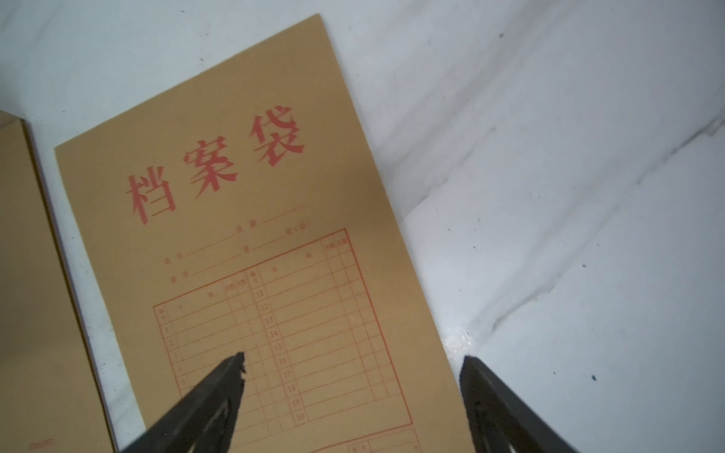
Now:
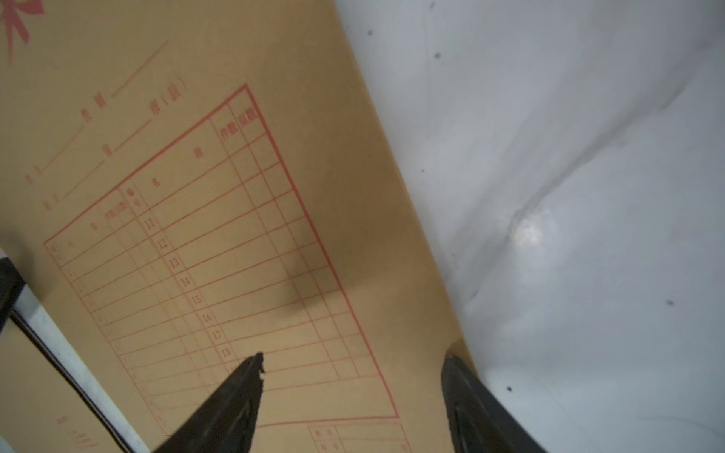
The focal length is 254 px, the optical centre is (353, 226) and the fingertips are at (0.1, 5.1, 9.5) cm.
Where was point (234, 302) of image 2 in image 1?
[308, 347]
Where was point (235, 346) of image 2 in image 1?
[300, 382]
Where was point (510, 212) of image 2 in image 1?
[491, 322]
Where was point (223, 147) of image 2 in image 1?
[324, 254]
